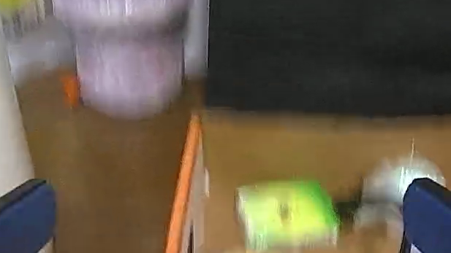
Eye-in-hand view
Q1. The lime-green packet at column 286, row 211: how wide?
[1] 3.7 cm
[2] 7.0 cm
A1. 2

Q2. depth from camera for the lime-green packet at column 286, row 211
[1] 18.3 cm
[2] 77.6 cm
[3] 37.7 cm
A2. 3

